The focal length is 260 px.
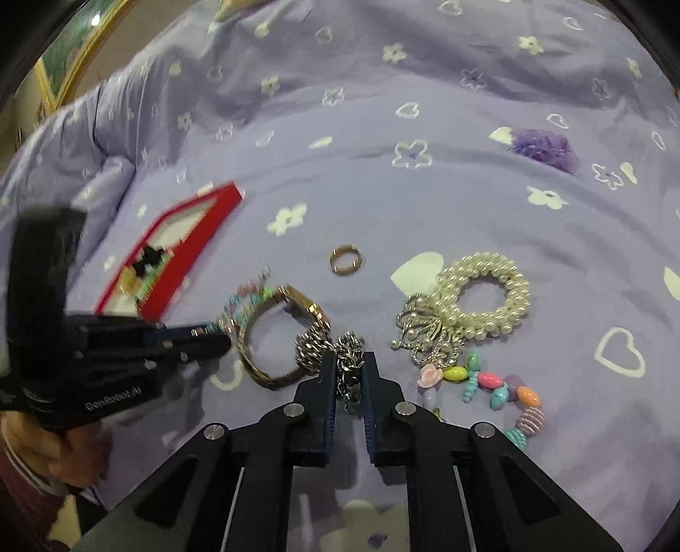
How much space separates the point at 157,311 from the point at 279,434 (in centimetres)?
22.3

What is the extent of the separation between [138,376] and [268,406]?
0.075m

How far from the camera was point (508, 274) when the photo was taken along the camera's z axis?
134 mm

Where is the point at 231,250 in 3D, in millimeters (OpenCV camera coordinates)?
(-116, -42, 247)

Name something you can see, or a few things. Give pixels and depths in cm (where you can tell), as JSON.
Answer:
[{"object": "silver chain", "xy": [351, 370]}, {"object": "purple scrunchie", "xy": [546, 147], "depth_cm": 17.0}, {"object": "silver butterfly clip", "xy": [423, 336], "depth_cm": 13.4}, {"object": "pearl bracelet", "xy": [485, 293]}]

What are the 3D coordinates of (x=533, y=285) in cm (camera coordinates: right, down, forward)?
(11.4, -0.4, 12.9)

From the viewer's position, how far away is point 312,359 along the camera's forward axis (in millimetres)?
139

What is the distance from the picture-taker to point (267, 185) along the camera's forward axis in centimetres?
30.5

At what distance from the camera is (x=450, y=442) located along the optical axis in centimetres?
6.4

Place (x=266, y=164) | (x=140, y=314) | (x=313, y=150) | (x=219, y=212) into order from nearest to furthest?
(x=140, y=314)
(x=219, y=212)
(x=313, y=150)
(x=266, y=164)

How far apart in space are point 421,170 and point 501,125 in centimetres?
16.8

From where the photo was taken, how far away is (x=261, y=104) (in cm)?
40.2

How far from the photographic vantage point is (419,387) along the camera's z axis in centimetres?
12.1

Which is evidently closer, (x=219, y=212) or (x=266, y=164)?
(x=219, y=212)

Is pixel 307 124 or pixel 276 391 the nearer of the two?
pixel 276 391

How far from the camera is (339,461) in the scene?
104 mm

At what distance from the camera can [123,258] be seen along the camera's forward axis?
1.220 feet

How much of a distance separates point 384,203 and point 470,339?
138mm
